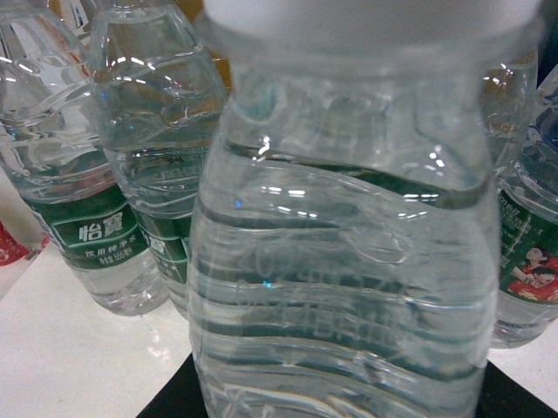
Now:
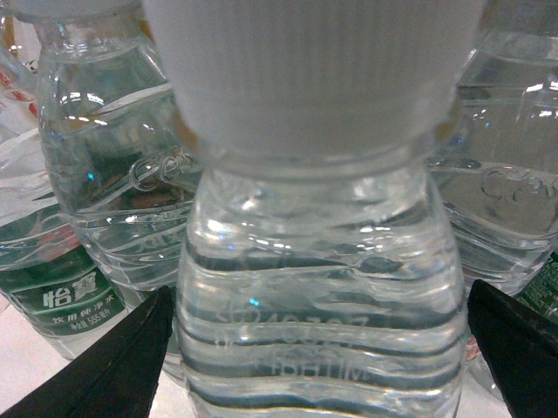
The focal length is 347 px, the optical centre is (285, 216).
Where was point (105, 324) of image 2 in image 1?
[128, 261]
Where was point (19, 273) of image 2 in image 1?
[62, 206]
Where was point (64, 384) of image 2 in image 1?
on the gripper
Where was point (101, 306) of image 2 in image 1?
[125, 244]
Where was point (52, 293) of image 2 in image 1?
[87, 227]
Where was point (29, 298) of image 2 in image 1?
[67, 231]
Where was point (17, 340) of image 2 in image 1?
[43, 287]
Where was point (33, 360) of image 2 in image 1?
[58, 303]
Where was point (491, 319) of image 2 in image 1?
on the gripper
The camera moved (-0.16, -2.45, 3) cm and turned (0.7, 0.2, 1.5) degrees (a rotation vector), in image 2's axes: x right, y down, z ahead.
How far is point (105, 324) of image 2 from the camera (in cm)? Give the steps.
Same point in image 1: (128, 261)
Lens distortion: small
With the camera's turn undone = (128, 261) rotated by (-0.7, -0.2, -1.5) degrees = (128, 270)
Shift in y = 270 - 324 = -54 px
Pixels from centre = 270 - 216 = 54 px
Depth = (focal length * move down - pixels from centre * move ahead) / shift = (347 * (-2.45) - 54 * 3) / (-54) = (-850.15 - 162) / (-54) = -1012.15 / (-54) = 18.7 cm
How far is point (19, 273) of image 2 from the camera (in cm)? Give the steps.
Same point in image 1: (62, 206)
Lens distortion: small
With the camera's turn undone = (62, 206) rotated by (-0.7, -0.2, -1.5) degrees = (60, 216)
Shift in y = 216 - 273 = -57 px
Pixels from centre = 216 - 216 = 0 px
Depth = (focal length * move down - pixels from centre * move ahead) / shift = (347 * (-2.45) - 0 * 3) / (-57) = (-850.15 - 0) / (-57) = -850.15 / (-57) = 14.9 cm
